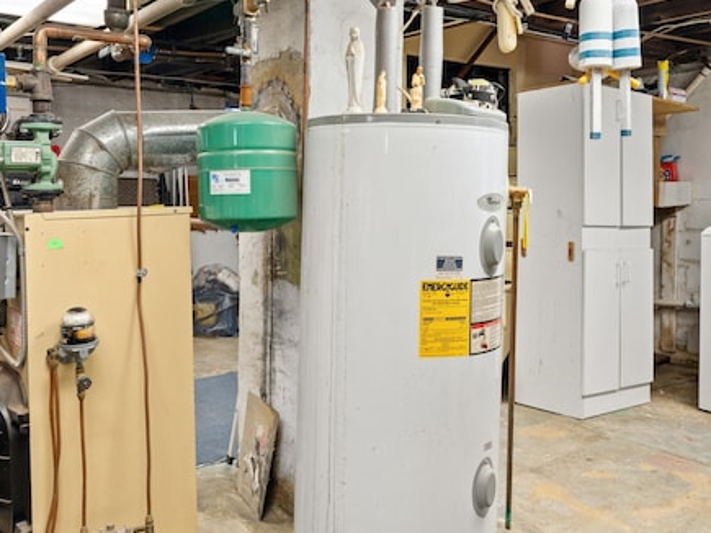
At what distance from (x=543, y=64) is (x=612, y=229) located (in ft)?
5.61

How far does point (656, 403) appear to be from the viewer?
4.46 m

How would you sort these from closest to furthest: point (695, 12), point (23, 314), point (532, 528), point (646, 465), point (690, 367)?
1. point (23, 314)
2. point (532, 528)
3. point (646, 465)
4. point (695, 12)
5. point (690, 367)

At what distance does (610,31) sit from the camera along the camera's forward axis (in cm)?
206

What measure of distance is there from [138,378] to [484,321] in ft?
3.39

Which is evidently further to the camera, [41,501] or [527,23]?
[527,23]

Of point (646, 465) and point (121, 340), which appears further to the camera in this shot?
point (646, 465)

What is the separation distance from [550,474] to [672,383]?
216 centimetres

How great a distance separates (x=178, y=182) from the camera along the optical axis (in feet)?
19.2

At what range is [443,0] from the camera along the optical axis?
3490 mm

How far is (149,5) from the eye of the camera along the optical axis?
3426mm

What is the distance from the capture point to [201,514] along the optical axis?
104 inches

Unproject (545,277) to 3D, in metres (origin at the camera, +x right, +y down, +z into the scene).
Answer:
(1.07, 0.06, 4.19)

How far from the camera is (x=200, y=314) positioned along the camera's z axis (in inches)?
240

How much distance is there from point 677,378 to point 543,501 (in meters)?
2.60

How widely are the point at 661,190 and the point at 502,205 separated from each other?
3738mm

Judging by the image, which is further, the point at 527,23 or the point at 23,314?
the point at 527,23

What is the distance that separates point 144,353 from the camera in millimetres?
2105

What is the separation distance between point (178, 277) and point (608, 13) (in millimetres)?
1446

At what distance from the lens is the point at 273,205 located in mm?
2087

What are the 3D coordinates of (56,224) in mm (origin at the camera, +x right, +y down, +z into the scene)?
(-828, -115, 1924)

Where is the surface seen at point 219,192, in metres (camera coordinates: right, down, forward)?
(-0.39, -0.21, 2.04)

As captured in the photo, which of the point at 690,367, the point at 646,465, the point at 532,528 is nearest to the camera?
the point at 532,528
